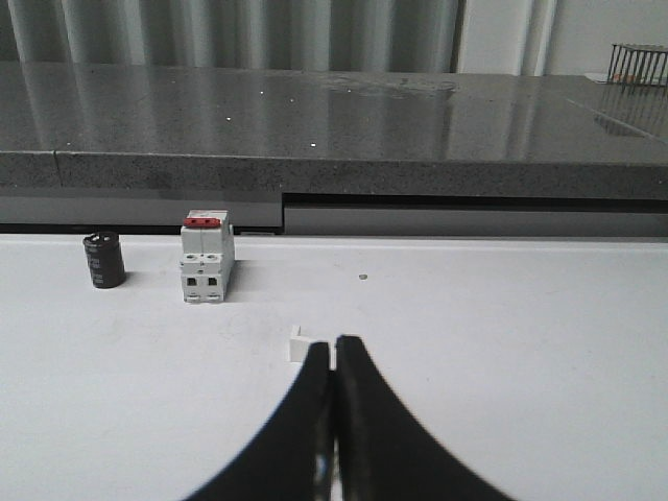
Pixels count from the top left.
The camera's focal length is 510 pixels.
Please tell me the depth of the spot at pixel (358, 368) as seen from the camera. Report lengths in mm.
about 96 mm
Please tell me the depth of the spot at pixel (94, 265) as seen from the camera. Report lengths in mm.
about 467 mm
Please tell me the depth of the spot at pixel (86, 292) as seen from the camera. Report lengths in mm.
about 474 mm
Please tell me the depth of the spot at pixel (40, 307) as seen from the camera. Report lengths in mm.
about 452 mm
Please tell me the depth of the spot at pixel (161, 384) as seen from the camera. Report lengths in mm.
about 371 mm
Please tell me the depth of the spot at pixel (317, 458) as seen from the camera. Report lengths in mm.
about 71 mm
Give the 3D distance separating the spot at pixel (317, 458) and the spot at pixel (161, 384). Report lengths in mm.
about 332 mm
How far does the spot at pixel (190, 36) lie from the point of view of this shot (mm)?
about 1014 mm
